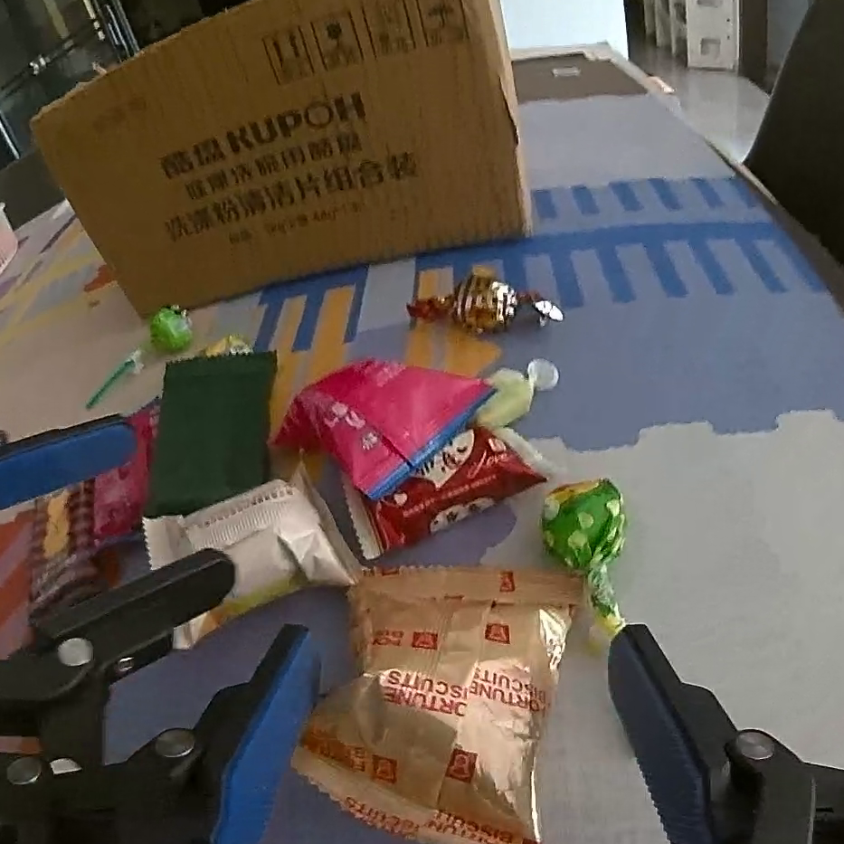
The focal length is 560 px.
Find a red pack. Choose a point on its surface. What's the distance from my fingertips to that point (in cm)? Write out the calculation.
Where the fingertips would meet: at (469, 636), depth ≈ 12.9 cm
Red pack: at (478, 469), depth ≈ 16.4 cm
Ahead = object depth - fingertip depth = 16.4 - 12.9 = 3.5 cm
Right of the fingertips ≈ 0.3 cm
Down from the fingertips ≈ -4.0 cm
Distance = √(ahead² + right² + down²) = √(3.5² + 0.3² + (-4.0)²) = 5.3 cm
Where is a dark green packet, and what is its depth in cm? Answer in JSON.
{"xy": [212, 441], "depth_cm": 19.7}
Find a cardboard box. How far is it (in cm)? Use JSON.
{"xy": [332, 123], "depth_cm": 19.9}
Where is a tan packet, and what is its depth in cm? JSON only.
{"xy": [422, 747], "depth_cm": 10.2}
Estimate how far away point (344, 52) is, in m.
0.17
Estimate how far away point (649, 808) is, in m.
0.12
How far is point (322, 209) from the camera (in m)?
0.24
